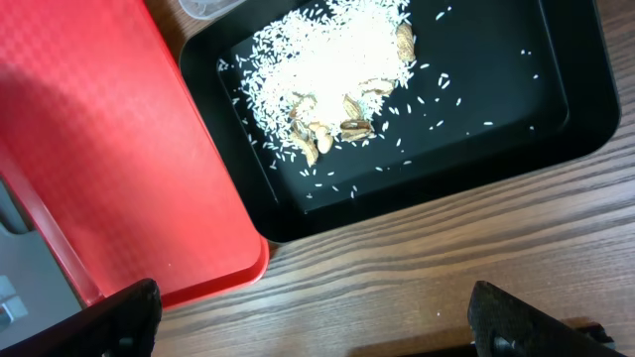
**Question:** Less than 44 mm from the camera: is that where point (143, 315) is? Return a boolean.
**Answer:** False

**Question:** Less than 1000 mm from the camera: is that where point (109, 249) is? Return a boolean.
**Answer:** True

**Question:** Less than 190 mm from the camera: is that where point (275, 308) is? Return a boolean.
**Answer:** False

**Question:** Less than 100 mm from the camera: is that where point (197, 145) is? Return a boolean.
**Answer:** False

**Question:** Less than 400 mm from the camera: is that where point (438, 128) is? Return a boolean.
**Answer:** True

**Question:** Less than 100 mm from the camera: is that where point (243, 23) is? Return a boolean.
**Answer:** False

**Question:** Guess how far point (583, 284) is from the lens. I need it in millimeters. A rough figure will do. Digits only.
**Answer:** 264

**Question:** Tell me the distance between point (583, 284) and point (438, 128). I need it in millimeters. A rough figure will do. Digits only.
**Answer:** 178

